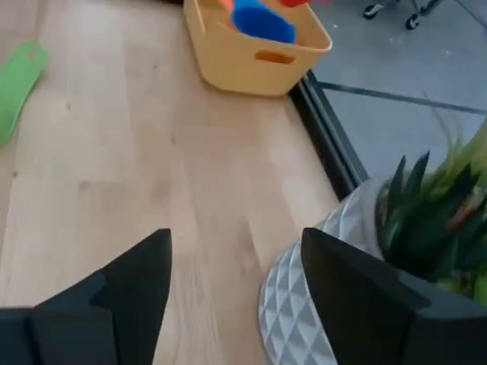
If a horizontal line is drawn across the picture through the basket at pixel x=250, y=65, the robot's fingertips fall below it.
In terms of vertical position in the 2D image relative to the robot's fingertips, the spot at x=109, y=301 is further down.
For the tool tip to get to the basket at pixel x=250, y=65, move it 3.8 centimeters right, 5.3 centimeters up and 27.3 centimeters forward.
